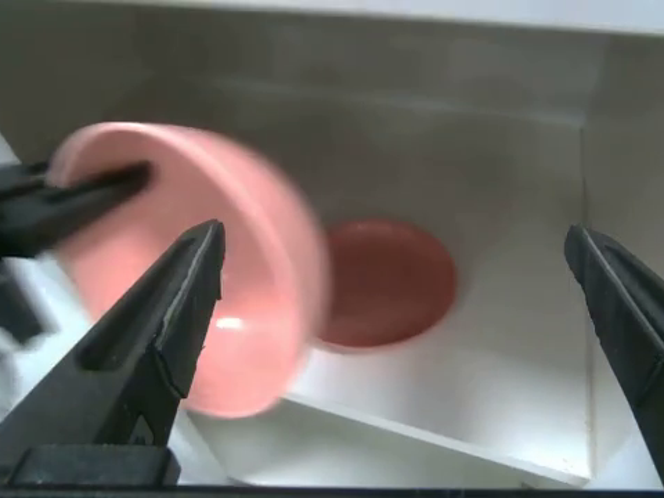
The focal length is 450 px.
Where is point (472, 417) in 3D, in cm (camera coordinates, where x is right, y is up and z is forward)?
(10.8, -12.9, 33.8)

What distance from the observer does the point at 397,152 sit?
638mm

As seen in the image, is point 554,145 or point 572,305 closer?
point 572,305

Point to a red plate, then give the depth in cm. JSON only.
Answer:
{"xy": [389, 284], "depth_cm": 43.5}

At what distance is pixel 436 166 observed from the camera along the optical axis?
60.6 centimetres

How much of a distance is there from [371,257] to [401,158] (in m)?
0.229

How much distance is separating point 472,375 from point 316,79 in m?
0.505

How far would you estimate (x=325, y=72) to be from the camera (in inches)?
26.14

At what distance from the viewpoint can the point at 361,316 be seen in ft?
1.362

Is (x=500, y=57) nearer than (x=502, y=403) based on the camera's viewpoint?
No

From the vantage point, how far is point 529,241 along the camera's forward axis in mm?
484

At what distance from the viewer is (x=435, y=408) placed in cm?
34.7

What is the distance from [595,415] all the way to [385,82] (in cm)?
51.1

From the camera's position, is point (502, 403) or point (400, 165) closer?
point (502, 403)

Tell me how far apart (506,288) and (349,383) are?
18.5cm

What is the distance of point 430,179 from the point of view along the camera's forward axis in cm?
58.9

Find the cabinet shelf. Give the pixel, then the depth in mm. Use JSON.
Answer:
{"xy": [506, 401], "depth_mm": 343}

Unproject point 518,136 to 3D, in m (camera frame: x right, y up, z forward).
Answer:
(0.269, 0.163, 0.631)

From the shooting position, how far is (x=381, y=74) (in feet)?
2.127
